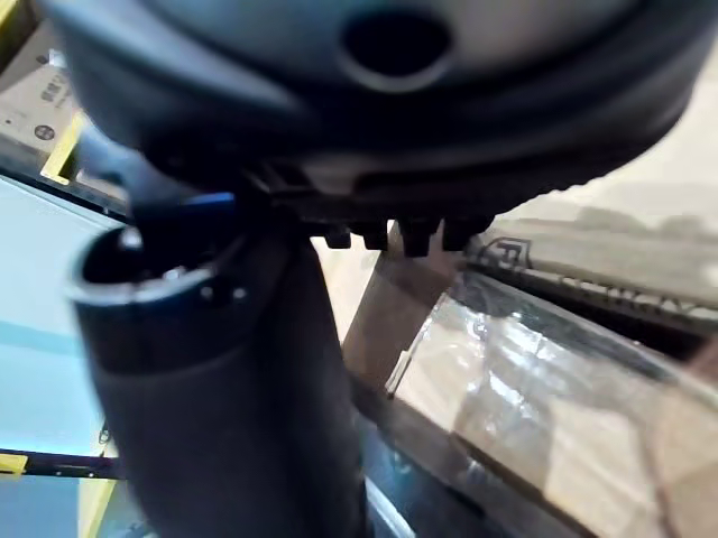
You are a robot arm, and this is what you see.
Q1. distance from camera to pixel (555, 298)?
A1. 12.3 centimetres

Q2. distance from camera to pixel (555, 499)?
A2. 10.3 centimetres

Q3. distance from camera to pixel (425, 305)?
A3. 16.4 centimetres

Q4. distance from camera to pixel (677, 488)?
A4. 8.5 centimetres

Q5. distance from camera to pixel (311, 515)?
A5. 7.0 centimetres

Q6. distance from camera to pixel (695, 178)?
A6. 10.0 centimetres

